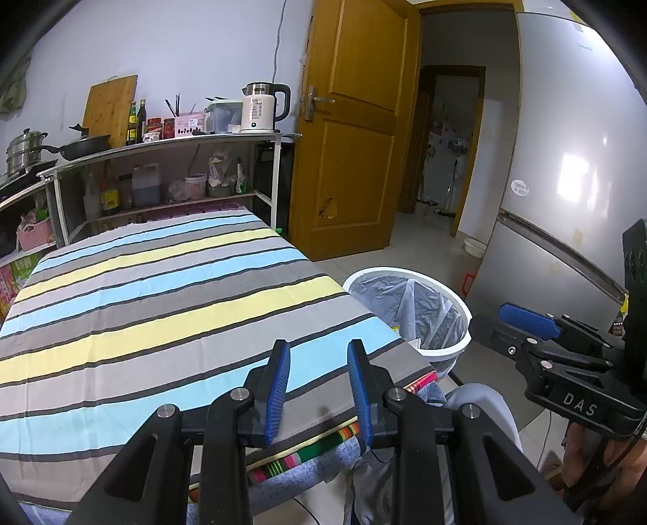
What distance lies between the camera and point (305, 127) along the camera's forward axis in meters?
1.017

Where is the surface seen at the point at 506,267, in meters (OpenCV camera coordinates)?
(0.539, -0.043, 0.575)

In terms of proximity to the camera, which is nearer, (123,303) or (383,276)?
(123,303)

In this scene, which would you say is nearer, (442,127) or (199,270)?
(199,270)

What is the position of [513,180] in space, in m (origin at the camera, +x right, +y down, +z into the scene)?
(0.544, -0.288, 0.499)

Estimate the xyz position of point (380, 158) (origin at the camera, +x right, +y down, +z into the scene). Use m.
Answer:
(0.364, -0.760, 1.353)

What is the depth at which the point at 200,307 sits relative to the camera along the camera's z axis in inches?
10.73

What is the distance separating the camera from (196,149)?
111.5 cm

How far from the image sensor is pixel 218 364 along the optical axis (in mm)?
209

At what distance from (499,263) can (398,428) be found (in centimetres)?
73.9

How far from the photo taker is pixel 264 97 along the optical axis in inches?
30.81

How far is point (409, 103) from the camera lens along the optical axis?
1222mm

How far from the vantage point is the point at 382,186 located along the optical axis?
1.482m

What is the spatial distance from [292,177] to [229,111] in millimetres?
485

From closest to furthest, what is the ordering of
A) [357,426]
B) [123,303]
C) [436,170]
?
[357,426] → [123,303] → [436,170]

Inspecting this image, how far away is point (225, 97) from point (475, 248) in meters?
2.296

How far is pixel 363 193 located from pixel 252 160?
69.0 cm

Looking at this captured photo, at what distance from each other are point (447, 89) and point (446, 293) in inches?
128.89

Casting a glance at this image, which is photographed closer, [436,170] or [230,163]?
[230,163]

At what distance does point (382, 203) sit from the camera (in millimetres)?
1557

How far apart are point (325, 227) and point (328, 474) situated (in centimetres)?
133.5

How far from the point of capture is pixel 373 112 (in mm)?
1139

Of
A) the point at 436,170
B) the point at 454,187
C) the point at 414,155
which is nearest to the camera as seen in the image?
the point at 414,155
